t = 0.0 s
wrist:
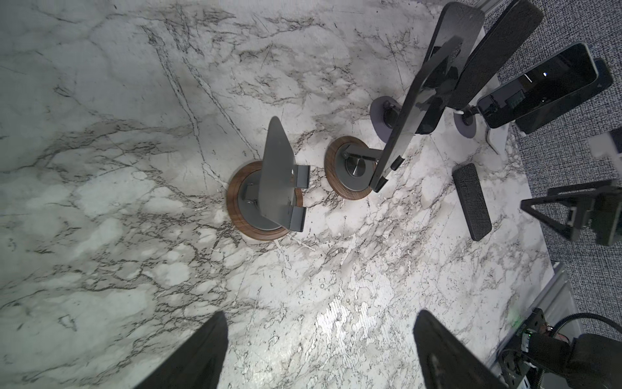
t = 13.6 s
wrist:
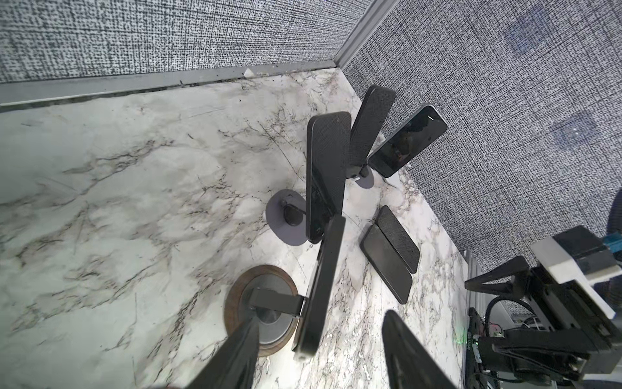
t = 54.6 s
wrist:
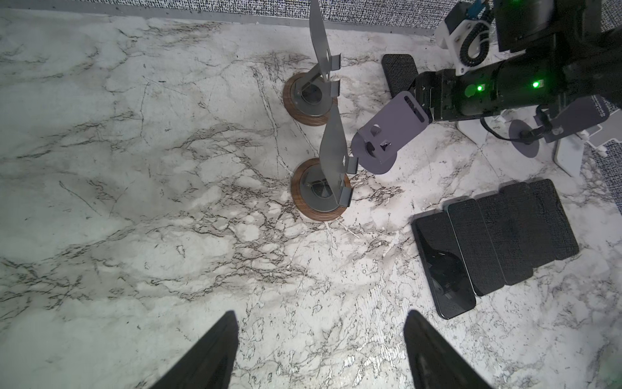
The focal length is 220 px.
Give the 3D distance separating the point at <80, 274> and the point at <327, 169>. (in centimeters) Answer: 29.5 cm
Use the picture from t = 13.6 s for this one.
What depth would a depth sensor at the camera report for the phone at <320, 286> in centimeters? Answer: 10.5 cm
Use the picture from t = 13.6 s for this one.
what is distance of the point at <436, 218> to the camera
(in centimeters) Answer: 66.7 cm
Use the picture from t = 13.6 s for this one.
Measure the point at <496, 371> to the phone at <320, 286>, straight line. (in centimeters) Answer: 66.6 cm
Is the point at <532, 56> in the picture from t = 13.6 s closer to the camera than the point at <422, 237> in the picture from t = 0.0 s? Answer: no
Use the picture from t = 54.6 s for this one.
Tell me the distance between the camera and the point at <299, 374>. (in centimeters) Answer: 26.9 cm
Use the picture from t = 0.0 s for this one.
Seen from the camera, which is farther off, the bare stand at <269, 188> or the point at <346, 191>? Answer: the point at <346, 191>
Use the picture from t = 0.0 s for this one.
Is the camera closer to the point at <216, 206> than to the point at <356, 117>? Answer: yes
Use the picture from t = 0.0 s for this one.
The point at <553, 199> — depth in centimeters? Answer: 32.6 cm
